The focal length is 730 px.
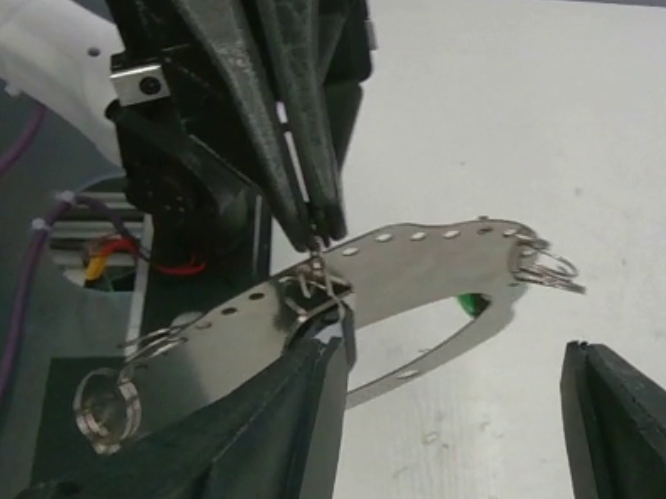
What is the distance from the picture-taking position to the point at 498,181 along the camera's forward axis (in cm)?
58.5

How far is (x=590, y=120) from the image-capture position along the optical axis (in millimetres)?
618

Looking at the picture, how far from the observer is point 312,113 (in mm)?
172

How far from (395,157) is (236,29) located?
42.9 cm

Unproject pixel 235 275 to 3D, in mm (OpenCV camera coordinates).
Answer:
(-66, 19, 534)

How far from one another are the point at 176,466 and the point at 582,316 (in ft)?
1.58

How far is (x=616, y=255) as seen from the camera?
55.0cm

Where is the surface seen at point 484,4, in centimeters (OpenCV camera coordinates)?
(14.4, -23.3, 68.6)

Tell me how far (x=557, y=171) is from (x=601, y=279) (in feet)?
0.34

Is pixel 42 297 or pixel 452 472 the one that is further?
pixel 42 297

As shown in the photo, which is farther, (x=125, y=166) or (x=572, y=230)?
(x=572, y=230)

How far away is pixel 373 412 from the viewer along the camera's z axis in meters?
0.49

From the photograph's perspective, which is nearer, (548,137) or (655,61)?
(548,137)

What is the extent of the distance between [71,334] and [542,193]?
35.9 cm

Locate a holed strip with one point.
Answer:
(405, 268)

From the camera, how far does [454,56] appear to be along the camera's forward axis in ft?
2.14

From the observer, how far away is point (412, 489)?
1.522 ft

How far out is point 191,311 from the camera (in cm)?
52.0
